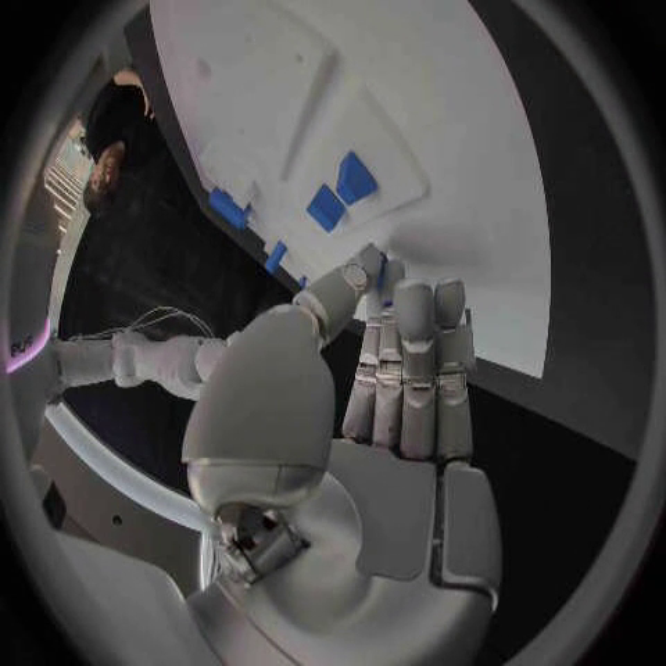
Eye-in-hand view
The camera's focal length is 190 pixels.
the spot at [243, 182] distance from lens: 0.164 meters
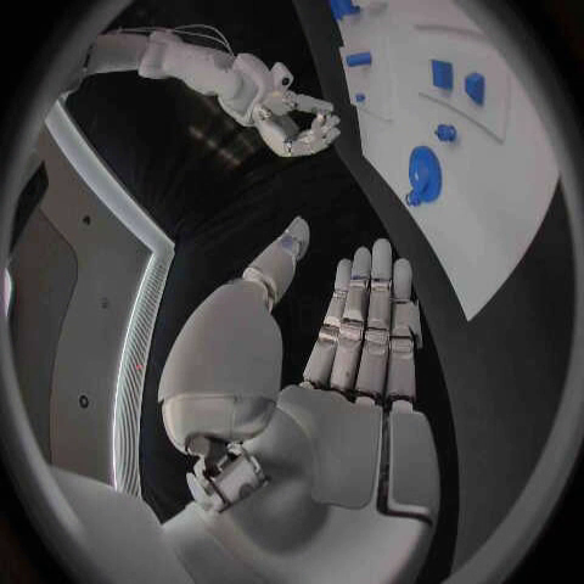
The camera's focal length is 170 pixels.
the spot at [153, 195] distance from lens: 1.135 meters
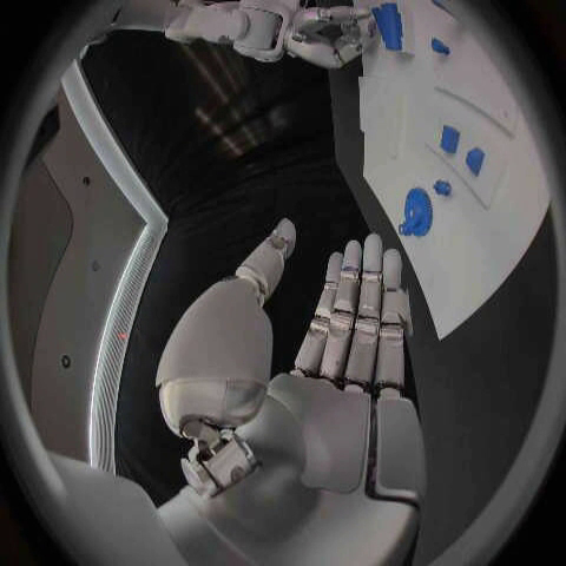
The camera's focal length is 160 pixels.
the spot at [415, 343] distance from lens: 0.270 meters
